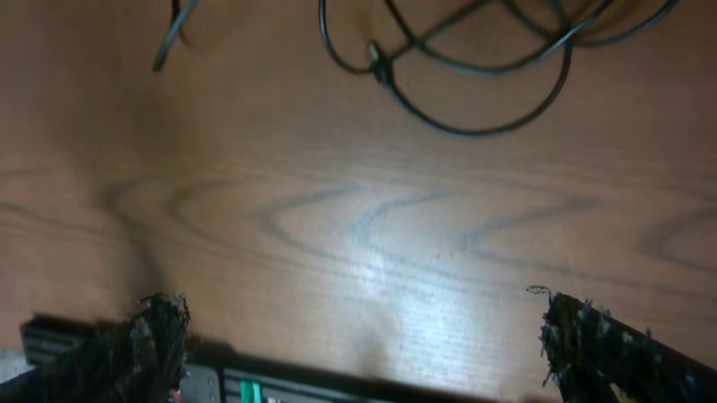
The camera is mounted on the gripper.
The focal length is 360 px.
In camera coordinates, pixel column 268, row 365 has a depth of 16 inches.
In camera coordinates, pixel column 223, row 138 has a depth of 14 inches.
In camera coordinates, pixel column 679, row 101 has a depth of 10 inches.
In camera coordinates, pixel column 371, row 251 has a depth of 13 inches.
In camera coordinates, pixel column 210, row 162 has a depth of 14 inches.
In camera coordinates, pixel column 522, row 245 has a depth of 12 inches.
